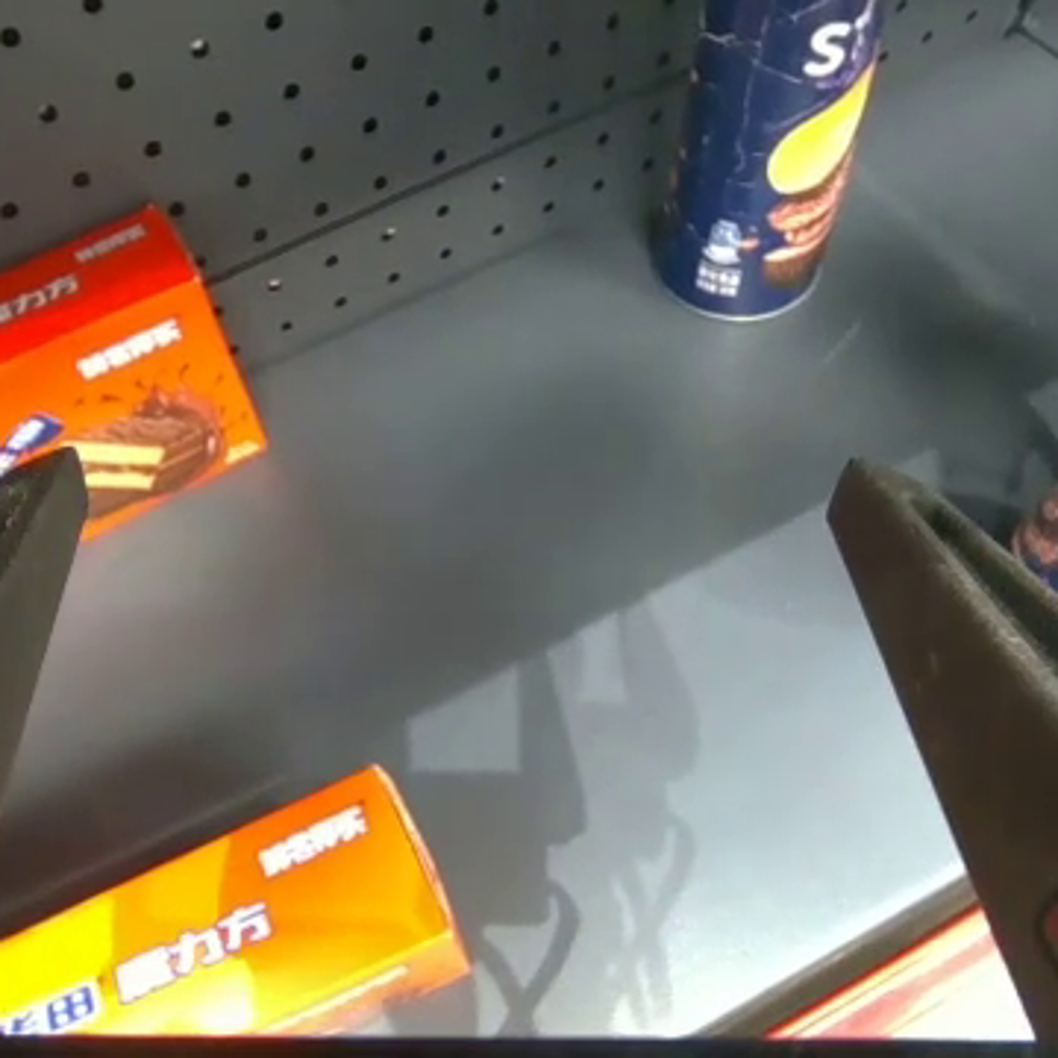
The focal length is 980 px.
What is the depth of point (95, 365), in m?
0.311
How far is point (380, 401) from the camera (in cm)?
39.4
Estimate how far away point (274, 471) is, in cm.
38.2
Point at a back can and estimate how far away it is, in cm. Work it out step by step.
Pixel: (765, 148)
Edge pixels: (683, 133), (846, 170)
Size in the image = √((846 - 683)² + (170 - 133)²) = 167 px
Physical size ≈ 5.6 cm
Depth = focal length · physical size / size in the image = 980 · 5.6 / 167 = 32.9 cm
